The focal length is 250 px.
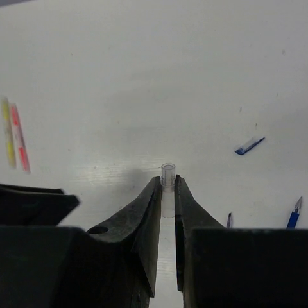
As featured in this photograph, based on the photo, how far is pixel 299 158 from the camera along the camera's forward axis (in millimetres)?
365

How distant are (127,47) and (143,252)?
48.1 centimetres

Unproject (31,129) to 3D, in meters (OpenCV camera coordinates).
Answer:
(-0.239, -0.047, 0.516)

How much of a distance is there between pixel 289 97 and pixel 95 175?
35.4 cm

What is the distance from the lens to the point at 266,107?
391mm

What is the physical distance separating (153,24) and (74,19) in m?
0.173

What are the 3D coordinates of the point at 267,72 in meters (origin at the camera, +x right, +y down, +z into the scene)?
(0.188, -0.134, 0.398)

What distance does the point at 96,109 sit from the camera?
1.580 feet

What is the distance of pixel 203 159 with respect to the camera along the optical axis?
409 millimetres

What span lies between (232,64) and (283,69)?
0.271ft

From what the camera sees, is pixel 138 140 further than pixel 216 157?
Yes

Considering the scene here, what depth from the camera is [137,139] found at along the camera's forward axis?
449 millimetres

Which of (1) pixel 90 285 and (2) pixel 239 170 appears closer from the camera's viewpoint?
(1) pixel 90 285

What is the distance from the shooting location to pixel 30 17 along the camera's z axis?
0.565 metres

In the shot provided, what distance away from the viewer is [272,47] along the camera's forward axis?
1.319ft

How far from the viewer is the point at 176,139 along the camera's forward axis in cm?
42.8

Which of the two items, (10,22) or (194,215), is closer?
(194,215)
